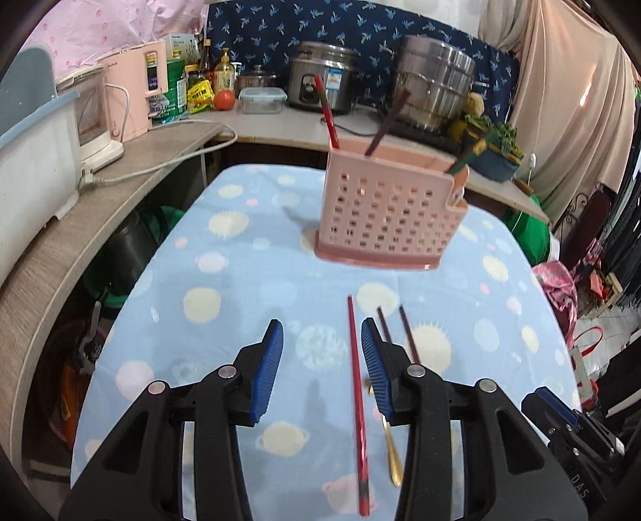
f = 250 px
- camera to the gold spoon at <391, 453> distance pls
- approximately 0.163 m
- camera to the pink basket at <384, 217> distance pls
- approximately 0.267 m
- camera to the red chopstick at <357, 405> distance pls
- approximately 0.196 m
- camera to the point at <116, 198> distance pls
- approximately 0.251 m
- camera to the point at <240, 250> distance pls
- approximately 0.310 m
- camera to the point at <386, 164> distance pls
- approximately 0.219 m
